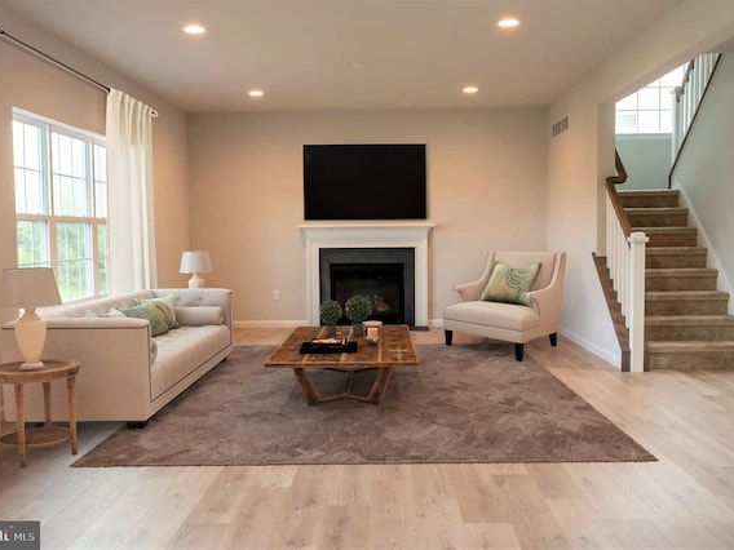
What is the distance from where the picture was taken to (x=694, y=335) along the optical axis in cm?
519

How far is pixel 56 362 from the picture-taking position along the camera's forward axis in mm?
3286

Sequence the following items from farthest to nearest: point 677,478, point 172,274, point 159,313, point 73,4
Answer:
point 172,274 > point 159,313 > point 73,4 > point 677,478

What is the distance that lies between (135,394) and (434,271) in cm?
458

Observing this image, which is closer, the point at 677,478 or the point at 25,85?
the point at 677,478

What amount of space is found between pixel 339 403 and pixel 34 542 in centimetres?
209

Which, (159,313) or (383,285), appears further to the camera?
(383,285)

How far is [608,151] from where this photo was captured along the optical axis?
5604 mm

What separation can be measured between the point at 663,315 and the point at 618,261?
0.65 meters

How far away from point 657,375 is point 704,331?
0.78 meters

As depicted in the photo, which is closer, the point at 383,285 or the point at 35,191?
the point at 35,191

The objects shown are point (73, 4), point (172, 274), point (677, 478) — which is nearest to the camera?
point (677, 478)

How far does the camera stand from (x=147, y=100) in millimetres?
6154

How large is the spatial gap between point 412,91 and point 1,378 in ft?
15.6

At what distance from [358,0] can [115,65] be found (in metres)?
2.56

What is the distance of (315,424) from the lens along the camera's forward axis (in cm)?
362

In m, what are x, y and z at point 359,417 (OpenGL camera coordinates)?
(-0.04, -0.89, -3.73)

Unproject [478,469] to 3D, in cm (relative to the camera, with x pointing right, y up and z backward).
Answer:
(54, -94, -292)

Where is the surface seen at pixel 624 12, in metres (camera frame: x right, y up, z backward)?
(1.77, 1.80, -4.14)

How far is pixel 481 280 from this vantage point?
6.39 m

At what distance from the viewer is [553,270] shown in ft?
19.7

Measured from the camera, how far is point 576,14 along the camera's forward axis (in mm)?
4163

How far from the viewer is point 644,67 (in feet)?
15.2
